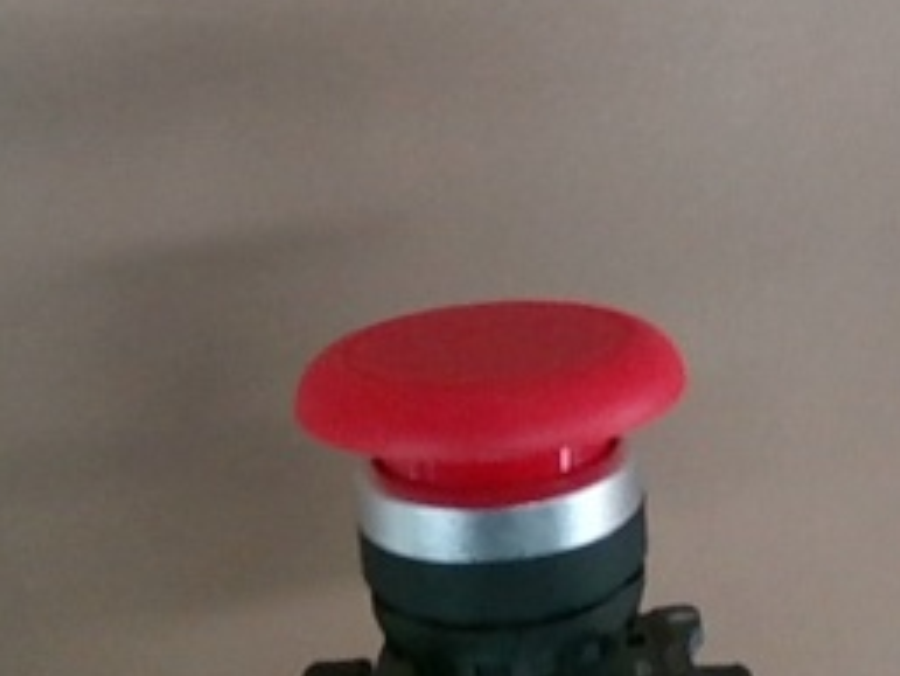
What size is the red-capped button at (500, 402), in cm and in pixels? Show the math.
Physical span ≈ 3.6 cm
Edge pixels: (299, 402), (670, 402)
Apparent span = 670 - 299 = 371 px
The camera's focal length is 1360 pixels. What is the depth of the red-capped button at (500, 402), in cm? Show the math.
Distance = focal length × physical span / apparent span = 1360 × 3.6 / 371 = 13.2 cm
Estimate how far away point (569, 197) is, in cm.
28.5
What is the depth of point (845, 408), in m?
0.301
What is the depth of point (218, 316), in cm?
28.7
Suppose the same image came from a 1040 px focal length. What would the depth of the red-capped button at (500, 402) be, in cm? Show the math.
Distance = focal length × physical span / apparent span = 1040 × 3.6 / 371 = 10.1 cm
